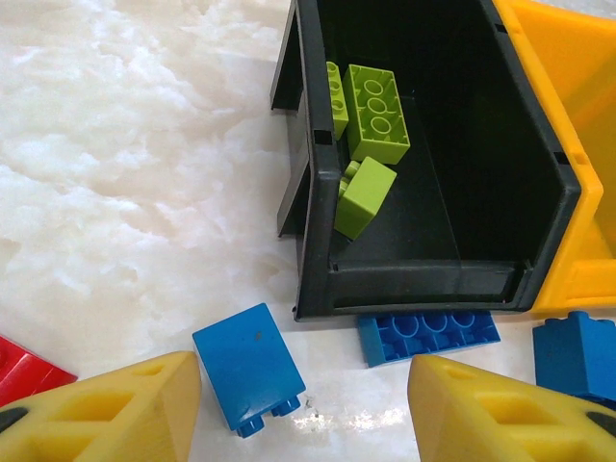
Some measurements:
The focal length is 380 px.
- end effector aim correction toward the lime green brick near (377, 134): Right by 4 centimeters; up by 3 centimeters.
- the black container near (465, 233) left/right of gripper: Right.
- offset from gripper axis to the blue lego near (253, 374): Left by 2 centimeters; down by 4 centimeters.
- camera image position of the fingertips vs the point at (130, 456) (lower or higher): Higher.
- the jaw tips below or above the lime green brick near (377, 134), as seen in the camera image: Below.
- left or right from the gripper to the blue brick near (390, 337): Right.
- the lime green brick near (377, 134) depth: 22 centimeters.
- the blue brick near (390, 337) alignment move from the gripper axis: Right by 4 centimeters; down by 5 centimeters.
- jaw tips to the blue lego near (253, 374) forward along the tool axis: 4 centimeters.
